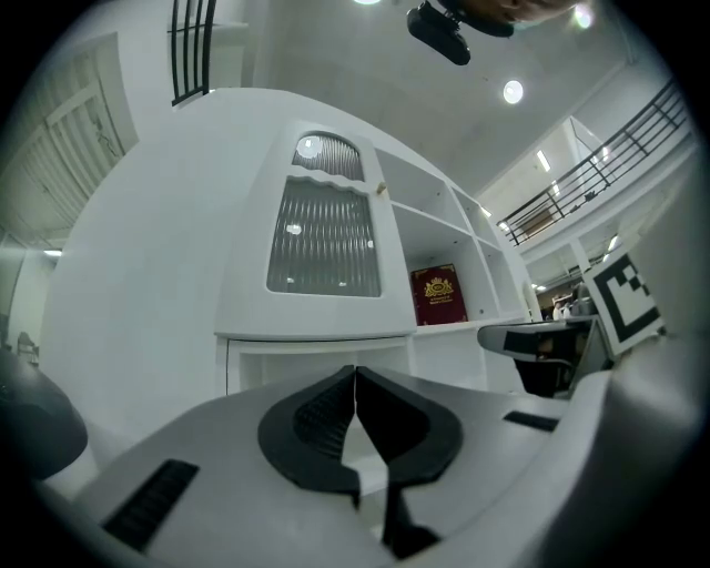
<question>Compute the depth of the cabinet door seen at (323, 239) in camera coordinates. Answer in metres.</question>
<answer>It's about 0.265 m away.</answer>
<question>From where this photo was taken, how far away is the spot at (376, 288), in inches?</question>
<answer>10.5 in.</answer>
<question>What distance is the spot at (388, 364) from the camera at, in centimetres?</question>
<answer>Looks like 31.0 cm.</answer>
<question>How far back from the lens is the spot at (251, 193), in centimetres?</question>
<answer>Its depth is about 23.4 cm.</answer>
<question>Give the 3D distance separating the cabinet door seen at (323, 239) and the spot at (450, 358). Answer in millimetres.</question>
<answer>I get 655 mm.</answer>
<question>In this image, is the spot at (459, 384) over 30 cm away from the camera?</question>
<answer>Yep</answer>
